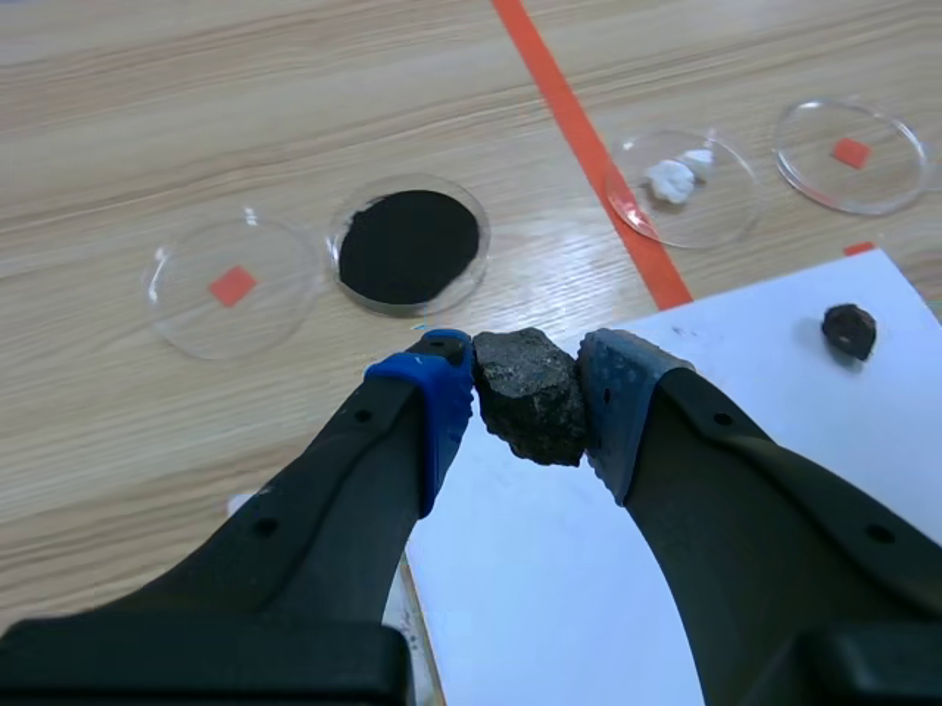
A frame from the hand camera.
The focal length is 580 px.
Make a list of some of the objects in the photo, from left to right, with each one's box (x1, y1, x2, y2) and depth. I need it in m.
- clear petri dish: [146, 207, 321, 360], 0.311 m
- clear petri dish: [327, 174, 490, 318], 0.315 m
- black powder: [339, 190, 480, 304], 0.320 m
- white paper sheet: [408, 252, 942, 706], 0.242 m
- clear petri dish: [606, 129, 761, 249], 0.335 m
- white cotton piece: [645, 160, 696, 204], 0.327 m
- white cotton piece: [677, 149, 714, 182], 0.336 m
- clear petri dish: [774, 99, 932, 216], 0.355 m

